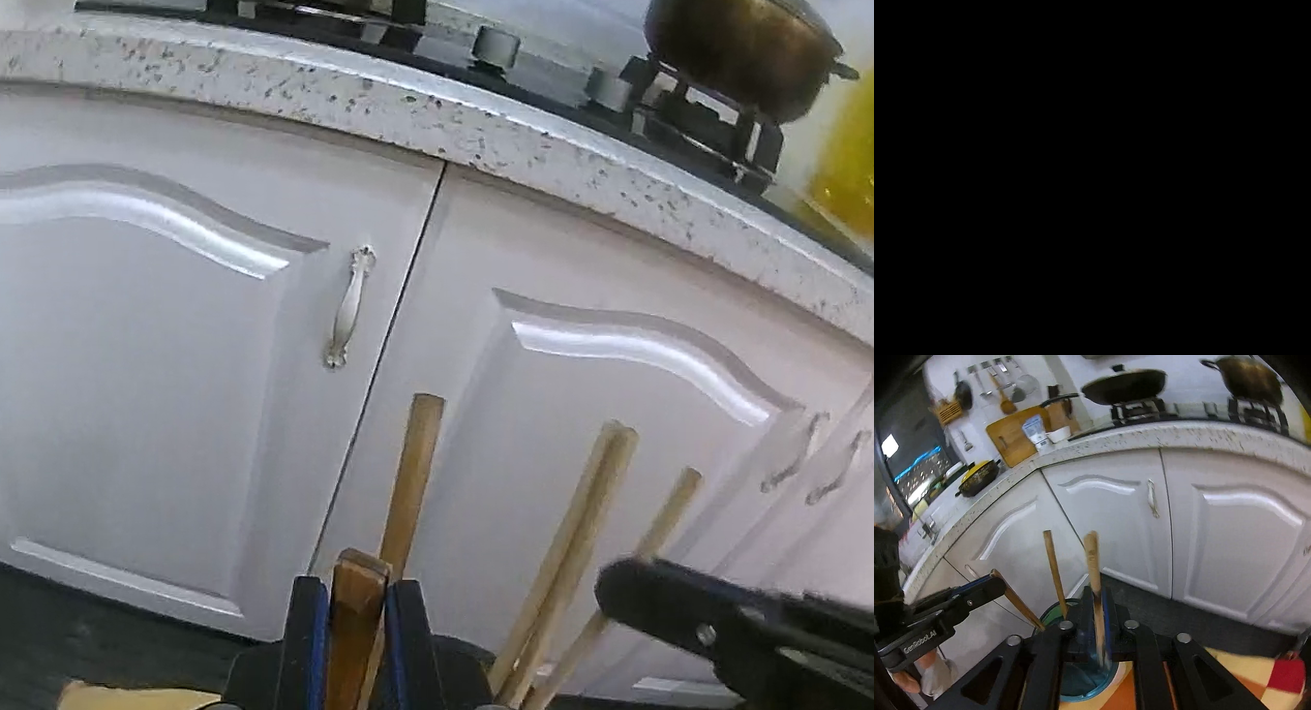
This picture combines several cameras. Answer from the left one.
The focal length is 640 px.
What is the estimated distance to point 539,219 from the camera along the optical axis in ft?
1.444

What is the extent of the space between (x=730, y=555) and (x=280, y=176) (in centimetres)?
60.4

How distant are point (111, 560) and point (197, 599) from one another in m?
0.119

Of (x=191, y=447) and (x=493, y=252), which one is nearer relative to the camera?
(x=493, y=252)

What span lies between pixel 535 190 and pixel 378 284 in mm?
135

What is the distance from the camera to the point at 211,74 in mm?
355

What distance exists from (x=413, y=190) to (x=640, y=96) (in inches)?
15.36

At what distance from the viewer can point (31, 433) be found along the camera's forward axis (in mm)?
556

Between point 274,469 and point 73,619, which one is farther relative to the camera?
point 73,619

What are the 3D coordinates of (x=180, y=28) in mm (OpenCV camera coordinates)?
(-165, -232, 373)

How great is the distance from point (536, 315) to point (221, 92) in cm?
27.9

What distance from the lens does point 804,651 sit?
0.364 ft

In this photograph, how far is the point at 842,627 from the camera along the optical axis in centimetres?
15.6

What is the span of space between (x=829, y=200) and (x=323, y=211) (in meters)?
0.875

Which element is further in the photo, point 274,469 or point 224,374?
point 274,469

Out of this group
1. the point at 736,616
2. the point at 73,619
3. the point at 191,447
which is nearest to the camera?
the point at 736,616

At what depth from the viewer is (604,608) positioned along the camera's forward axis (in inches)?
6.81

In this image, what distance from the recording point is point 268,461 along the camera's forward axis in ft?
1.879

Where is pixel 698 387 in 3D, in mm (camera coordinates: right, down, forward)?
(226, 21, 518)

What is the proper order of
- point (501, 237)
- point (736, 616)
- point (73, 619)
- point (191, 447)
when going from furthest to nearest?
point (73, 619), point (191, 447), point (501, 237), point (736, 616)

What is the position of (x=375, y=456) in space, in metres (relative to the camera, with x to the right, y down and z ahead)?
(-0.055, 0.091, 0.569)

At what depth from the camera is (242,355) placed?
50.4 centimetres

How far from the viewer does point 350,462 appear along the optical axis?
1.879 feet
